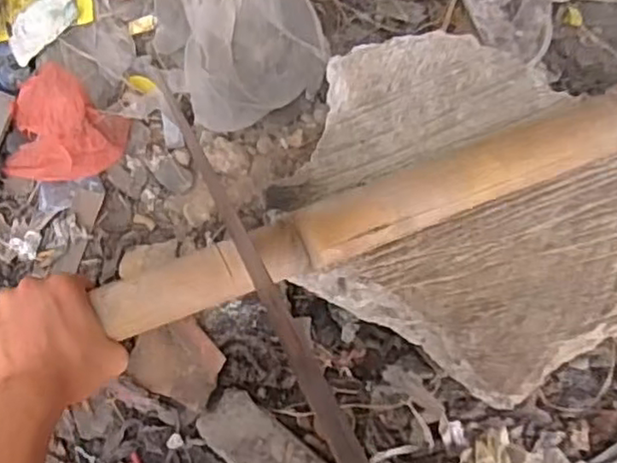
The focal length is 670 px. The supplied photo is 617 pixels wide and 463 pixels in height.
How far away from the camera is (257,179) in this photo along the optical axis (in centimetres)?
64.2

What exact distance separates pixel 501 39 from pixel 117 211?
38.6 centimetres

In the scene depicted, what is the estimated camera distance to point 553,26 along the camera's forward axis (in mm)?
704

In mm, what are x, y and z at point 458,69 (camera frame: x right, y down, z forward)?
(114, -133, 607)

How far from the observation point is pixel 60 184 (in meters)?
0.62

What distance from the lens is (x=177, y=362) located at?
23.08 inches

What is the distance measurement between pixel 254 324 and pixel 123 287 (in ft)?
0.48

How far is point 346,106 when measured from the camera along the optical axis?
0.59 m

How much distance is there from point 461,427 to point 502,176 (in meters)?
0.22

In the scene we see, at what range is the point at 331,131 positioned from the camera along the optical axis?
0.59m

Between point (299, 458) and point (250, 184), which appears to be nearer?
point (299, 458)

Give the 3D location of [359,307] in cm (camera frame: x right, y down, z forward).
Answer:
(3.6, 6.4, 59.2)

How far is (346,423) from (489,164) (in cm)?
24.2

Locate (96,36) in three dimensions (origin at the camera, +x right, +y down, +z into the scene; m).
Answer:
(-0.211, -0.194, 0.633)

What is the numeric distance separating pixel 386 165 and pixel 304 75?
0.410 feet

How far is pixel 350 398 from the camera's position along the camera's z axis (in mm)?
618

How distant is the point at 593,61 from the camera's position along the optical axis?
0.70 meters

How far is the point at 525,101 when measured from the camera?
2.015ft

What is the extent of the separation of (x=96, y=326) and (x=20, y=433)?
106mm
